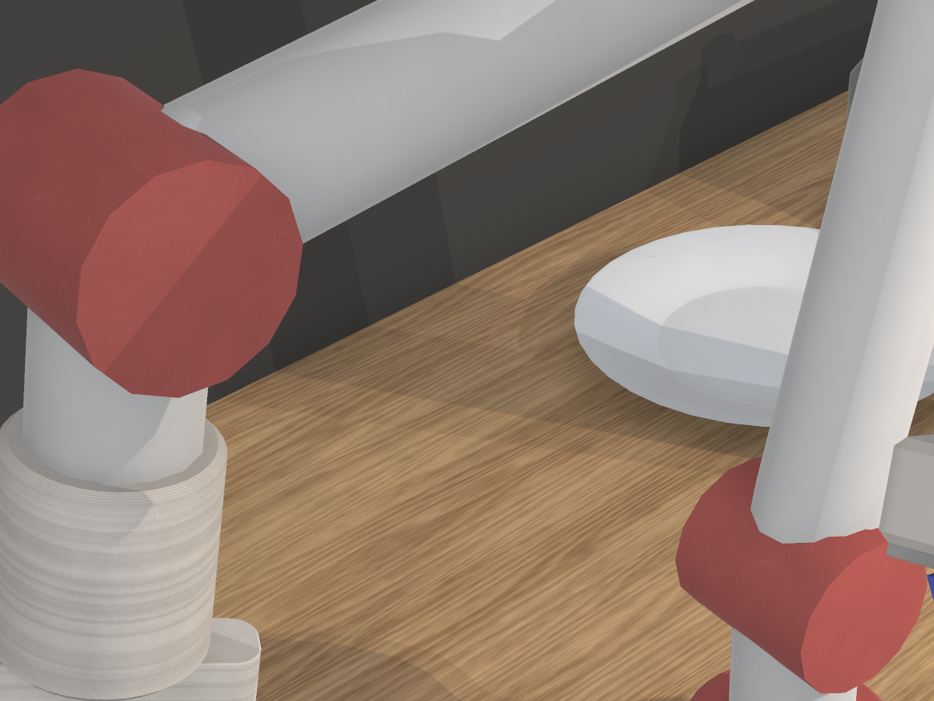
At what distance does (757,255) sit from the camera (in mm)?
1373

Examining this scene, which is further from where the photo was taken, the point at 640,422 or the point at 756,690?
the point at 640,422

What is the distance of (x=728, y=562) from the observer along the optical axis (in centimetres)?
90.4

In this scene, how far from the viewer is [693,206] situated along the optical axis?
1.459 metres

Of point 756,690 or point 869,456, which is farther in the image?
point 756,690

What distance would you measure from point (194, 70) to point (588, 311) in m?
0.290

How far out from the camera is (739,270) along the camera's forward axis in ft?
4.478

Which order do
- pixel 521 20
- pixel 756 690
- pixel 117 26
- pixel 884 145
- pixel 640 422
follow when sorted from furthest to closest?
pixel 640 422, pixel 117 26, pixel 756 690, pixel 884 145, pixel 521 20

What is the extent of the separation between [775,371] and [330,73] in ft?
2.219

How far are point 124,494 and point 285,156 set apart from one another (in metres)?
0.110

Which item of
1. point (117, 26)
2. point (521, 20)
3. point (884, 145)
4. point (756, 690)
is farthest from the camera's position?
point (117, 26)

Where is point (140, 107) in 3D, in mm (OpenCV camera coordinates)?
(-94, -70, 625)

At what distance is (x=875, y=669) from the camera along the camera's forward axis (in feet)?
2.999

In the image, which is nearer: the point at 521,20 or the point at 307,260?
the point at 521,20

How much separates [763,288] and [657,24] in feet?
2.217

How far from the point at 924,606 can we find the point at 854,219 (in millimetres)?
315

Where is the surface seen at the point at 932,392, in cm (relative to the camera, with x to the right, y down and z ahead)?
(26.1, 2.3, 121.6)

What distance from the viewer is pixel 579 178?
142.7 cm

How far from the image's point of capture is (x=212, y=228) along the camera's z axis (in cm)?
60.1

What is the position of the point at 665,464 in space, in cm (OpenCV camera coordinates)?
(11.0, 6.3, 119.9)

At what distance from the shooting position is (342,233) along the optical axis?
4.234 feet

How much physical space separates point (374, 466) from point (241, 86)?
589mm

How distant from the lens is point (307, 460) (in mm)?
1213
